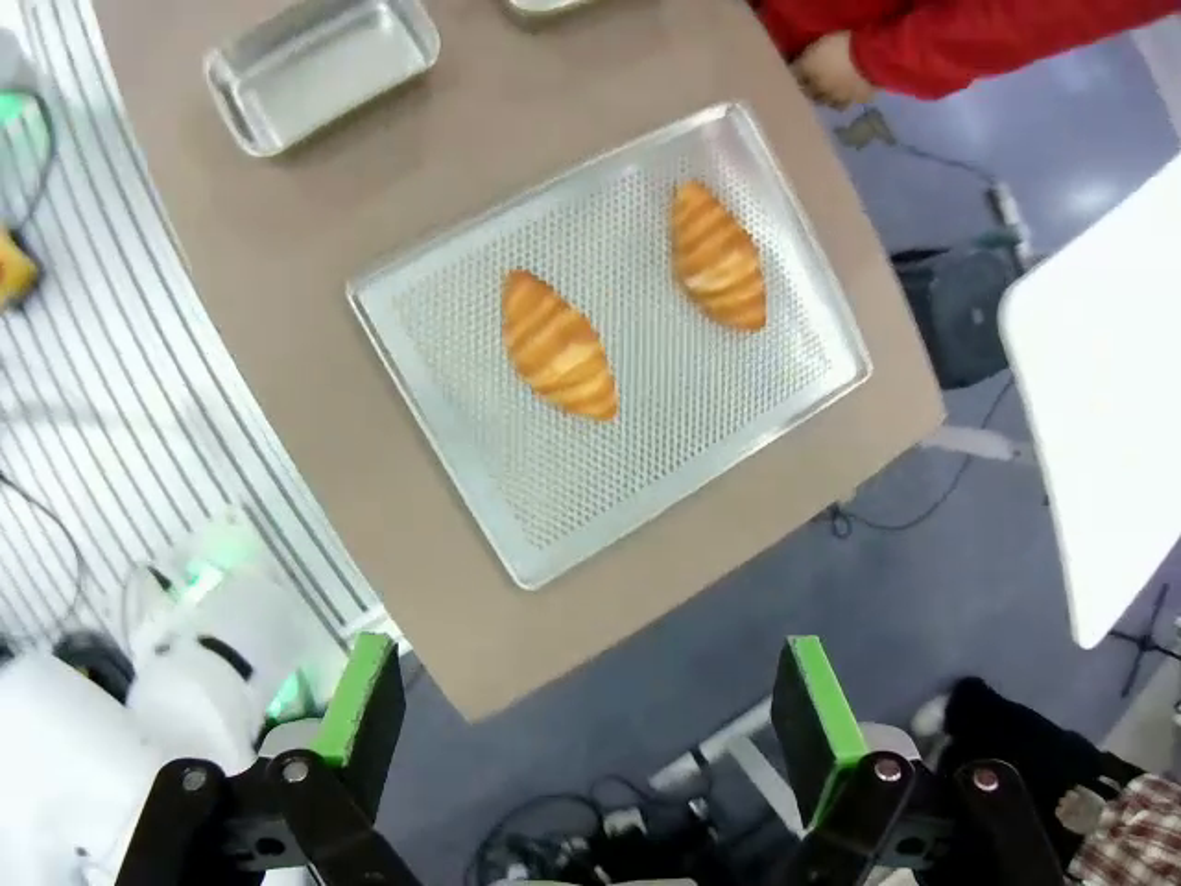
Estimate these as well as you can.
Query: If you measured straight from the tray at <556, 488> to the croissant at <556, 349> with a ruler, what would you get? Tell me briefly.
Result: Going straight from the tray at <556, 488> to the croissant at <556, 349> covers 12.8 cm.
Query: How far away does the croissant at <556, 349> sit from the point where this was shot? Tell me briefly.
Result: In camera coordinates, the croissant at <556, 349> has a depth of 52.0 cm.
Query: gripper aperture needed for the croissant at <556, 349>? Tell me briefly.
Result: The true width of the croissant at <556, 349> is 6.9 cm.
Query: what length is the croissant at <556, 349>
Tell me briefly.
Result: The object referred to as the croissant at <556, 349> is roughly 13.2 cm long.
